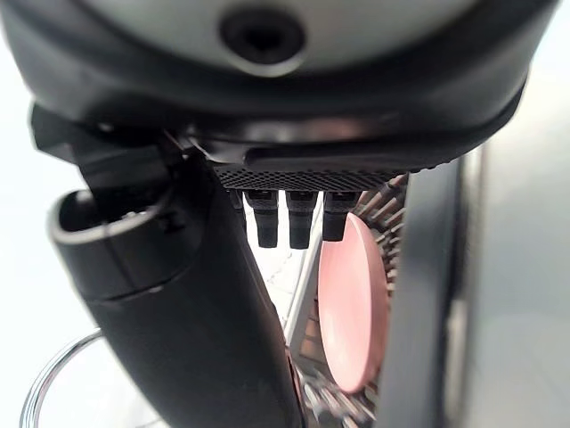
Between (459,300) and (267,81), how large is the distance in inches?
4.42

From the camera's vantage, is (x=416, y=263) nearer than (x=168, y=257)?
No

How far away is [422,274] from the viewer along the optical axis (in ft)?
0.419

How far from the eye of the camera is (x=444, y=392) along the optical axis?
0.107m

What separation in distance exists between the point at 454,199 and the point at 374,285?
0.390ft

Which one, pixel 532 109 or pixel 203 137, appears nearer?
pixel 203 137

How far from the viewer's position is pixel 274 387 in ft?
0.221

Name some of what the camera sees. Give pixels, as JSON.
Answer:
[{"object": "plate", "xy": [354, 312]}]

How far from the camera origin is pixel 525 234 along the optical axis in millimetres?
88

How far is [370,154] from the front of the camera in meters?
0.056

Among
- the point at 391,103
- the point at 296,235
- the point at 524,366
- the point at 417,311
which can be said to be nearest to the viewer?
the point at 391,103

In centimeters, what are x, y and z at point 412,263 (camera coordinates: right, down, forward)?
(6.5, 2.0, 13.7)

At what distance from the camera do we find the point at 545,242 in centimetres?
8.1

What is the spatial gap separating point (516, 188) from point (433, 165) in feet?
0.185

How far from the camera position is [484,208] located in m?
0.105

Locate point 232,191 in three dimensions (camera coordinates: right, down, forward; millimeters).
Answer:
(-24, -16, 126)

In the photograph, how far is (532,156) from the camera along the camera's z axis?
8.9 cm

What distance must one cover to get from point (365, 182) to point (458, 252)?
0.201 ft
